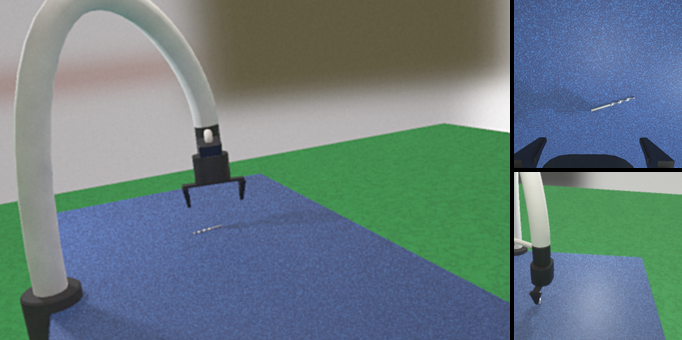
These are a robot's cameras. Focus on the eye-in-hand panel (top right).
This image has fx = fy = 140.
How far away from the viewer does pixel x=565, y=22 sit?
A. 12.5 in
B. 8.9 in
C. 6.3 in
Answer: C
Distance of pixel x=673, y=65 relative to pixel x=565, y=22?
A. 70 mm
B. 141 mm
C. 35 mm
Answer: B
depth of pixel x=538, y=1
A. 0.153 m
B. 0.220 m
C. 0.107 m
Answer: A
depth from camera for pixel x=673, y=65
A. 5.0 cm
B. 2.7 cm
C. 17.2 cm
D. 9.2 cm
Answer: C
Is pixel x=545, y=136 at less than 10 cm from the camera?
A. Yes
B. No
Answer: B
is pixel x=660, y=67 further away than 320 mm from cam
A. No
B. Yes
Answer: A
